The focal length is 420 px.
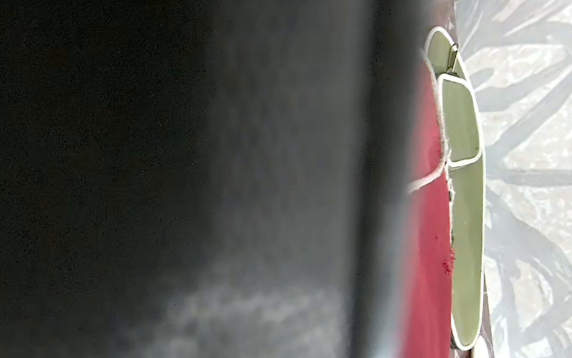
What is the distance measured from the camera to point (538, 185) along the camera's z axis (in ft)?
2.048

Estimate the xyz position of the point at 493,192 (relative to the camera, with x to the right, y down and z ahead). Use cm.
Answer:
(28.0, 2.3, 65.0)

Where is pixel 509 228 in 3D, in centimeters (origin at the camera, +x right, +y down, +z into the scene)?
(30.2, 7.0, 64.7)

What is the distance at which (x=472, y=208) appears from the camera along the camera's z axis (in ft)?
1.592

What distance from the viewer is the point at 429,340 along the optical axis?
0.879 ft

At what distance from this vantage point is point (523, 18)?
0.608 metres

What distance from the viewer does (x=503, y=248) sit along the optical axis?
65.3cm

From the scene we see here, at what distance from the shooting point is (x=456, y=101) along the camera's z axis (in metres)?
0.453

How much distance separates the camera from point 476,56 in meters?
0.639

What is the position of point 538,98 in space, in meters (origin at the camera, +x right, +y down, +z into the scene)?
(0.306, -0.087, 0.612)

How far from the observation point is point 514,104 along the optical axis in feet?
2.051

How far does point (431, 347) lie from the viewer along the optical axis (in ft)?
0.881
